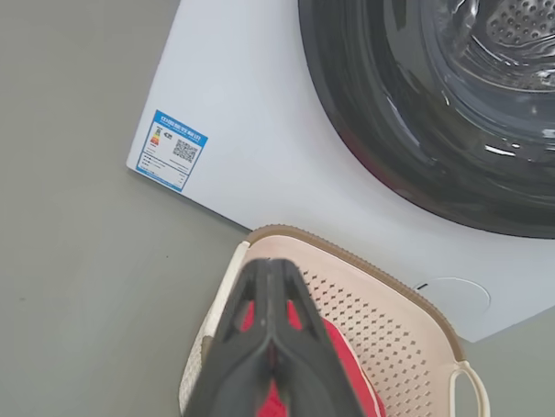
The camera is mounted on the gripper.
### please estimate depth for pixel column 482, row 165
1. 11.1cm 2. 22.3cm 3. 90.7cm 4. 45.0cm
4

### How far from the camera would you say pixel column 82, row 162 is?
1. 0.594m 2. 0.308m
1

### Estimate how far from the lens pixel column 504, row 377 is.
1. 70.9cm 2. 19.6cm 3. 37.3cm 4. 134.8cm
1

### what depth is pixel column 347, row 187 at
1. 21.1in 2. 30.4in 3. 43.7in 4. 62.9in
1

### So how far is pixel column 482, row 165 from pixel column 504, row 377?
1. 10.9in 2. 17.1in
2

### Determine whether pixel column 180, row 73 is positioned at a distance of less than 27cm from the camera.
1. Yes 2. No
2

